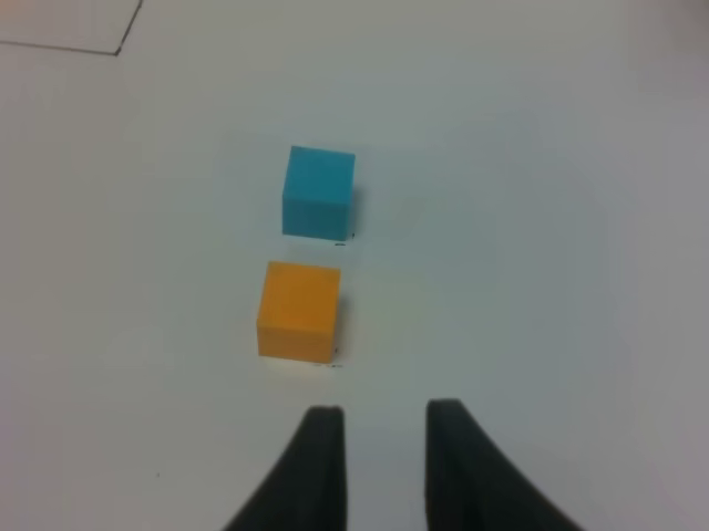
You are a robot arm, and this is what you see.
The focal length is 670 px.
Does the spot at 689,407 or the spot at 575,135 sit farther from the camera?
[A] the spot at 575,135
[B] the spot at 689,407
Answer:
[A] the spot at 575,135
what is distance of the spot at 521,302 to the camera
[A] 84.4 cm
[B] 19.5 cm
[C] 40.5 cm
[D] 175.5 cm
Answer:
[C] 40.5 cm
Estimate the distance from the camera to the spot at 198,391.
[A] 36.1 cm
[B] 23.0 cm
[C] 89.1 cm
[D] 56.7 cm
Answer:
[A] 36.1 cm
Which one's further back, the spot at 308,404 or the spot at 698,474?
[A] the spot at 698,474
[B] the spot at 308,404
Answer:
[B] the spot at 308,404
